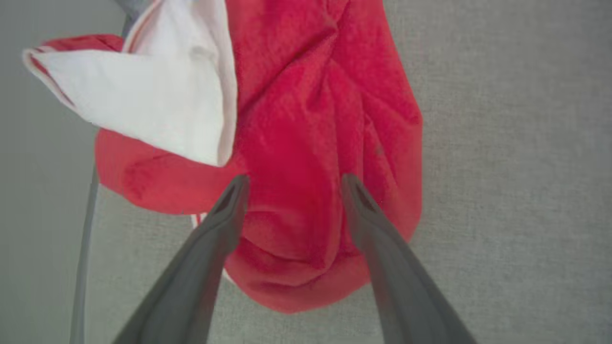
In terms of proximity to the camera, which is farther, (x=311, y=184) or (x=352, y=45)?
(x=352, y=45)

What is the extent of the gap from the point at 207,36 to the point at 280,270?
0.403ft

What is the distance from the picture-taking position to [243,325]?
152 millimetres

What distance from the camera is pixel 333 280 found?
0.125 m

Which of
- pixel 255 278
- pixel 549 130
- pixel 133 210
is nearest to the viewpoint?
pixel 255 278

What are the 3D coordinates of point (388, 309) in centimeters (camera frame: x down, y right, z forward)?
(3.9, 2.2, 6.1)

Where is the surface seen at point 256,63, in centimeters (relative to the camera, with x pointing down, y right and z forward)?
(-5.1, -2.4, 11.8)

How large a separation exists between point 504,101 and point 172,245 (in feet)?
0.812

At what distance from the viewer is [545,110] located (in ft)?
0.461

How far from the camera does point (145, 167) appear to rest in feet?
0.419

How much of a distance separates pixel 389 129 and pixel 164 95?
125 mm

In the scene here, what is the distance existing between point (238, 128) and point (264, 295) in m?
0.089

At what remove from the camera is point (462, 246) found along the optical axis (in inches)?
5.33

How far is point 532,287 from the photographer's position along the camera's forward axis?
12.7 cm

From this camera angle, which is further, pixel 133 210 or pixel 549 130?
pixel 133 210

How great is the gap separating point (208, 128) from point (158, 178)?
0.140 feet

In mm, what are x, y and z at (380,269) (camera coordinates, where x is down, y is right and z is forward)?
(30, 22, 66)

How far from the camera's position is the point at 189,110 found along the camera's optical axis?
115mm

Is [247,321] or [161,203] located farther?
[247,321]

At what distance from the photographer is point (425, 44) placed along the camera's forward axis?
0.159 meters

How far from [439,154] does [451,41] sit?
0.082 metres

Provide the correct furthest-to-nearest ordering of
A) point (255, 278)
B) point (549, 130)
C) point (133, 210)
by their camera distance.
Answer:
point (133, 210) → point (549, 130) → point (255, 278)

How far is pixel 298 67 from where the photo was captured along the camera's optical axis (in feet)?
0.397
